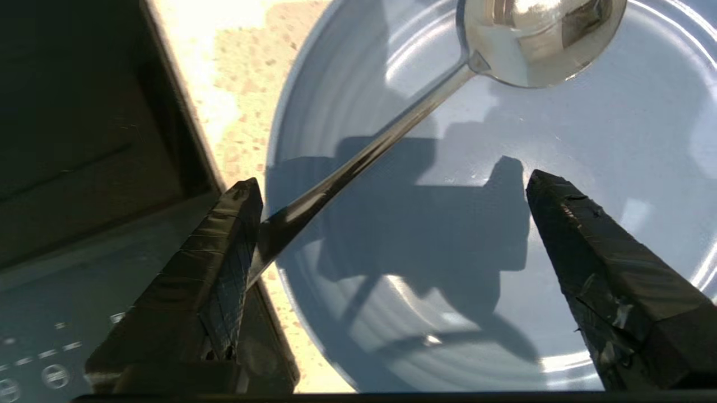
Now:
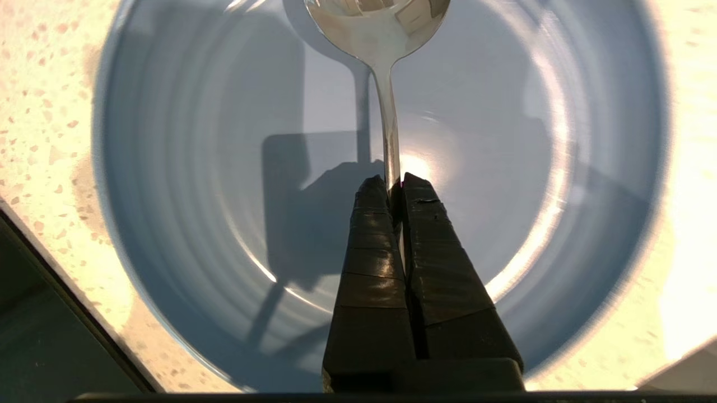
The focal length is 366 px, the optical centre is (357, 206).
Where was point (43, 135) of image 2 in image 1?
[244, 67]
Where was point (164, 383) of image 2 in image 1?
[281, 317]
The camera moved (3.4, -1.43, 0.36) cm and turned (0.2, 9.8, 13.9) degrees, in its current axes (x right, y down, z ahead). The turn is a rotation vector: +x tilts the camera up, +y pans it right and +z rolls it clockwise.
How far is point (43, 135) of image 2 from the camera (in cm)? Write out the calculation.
Match in image 1: (244, 67)
Lens distortion: small
Without the rotation = (244, 67) rotated by (-0.2, -9.8, -13.9) degrees = (138, 99)
Parallax in x = 138 - 43 = 95 px
Pixels from centre = 138 - 357 = -219 px
Depth = (focal length * move right - pixels from centre * move ahead) / parallax = (366 * 3.4 - (-219) * 0.36) / 95 = (1244.4 - (-78.84)) / 95 = 1323.24 / 95 = 13.9 cm
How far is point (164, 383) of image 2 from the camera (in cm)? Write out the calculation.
Match in image 1: (281, 317)
Lens distortion: small
Without the rotation = (281, 317) rotated by (-0.2, -9.8, -13.9) degrees = (244, 347)
Parallax in x = 244 - 164 = 80 px
Pixels from centre = 244 - 357 = -113 px
Depth = (focal length * move right - pixels from centre * move ahead) / parallax = (366 * 3.4 - (-113) * 0.36) / 80 = (1244.4 - (-40.68)) / 80 = 1285.08 / 80 = 16.1 cm
